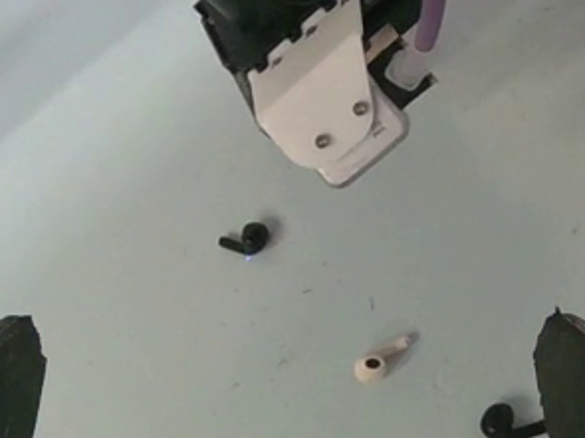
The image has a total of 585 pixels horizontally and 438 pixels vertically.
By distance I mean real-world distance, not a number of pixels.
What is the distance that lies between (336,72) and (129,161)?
0.786 ft

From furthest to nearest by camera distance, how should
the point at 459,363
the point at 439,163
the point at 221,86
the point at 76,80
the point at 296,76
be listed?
1. the point at 76,80
2. the point at 221,86
3. the point at 439,163
4. the point at 459,363
5. the point at 296,76

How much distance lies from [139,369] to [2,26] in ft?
0.996

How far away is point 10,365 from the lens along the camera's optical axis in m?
0.132

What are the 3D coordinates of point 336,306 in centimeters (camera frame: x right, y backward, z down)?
(2.3, -45.2, 4.6)

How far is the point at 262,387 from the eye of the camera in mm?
449

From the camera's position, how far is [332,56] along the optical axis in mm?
334

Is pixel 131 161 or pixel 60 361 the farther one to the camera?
pixel 131 161

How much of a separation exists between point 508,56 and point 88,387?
0.989ft

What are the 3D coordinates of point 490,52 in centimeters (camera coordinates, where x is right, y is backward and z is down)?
(11.0, -47.5, -9.2)

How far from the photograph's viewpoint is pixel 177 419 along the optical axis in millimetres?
461

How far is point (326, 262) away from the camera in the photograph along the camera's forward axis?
1.519 ft

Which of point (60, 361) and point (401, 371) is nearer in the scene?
point (401, 371)

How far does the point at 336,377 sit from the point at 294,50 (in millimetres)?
173

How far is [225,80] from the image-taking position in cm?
53.7

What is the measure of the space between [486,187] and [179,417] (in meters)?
0.205

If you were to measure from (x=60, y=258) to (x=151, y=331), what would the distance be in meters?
0.088

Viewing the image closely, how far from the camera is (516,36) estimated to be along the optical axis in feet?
1.549

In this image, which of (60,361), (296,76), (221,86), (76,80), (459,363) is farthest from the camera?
(76,80)

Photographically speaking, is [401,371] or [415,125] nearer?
[401,371]

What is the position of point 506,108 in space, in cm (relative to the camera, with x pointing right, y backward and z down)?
(11.5, -45.9, -5.9)

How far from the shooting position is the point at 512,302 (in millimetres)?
418

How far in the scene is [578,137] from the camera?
1.434 feet
